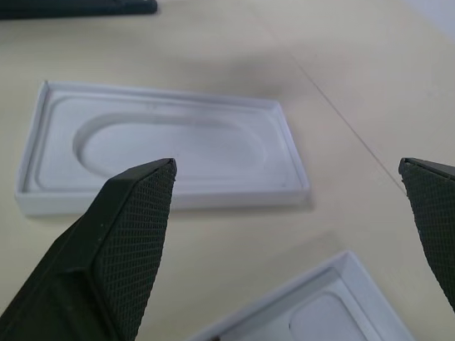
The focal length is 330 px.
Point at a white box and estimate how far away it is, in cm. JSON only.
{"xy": [231, 145], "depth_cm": 25.8}
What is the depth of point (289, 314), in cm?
18.7
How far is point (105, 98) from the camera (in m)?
0.25
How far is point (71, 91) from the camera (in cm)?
24.5
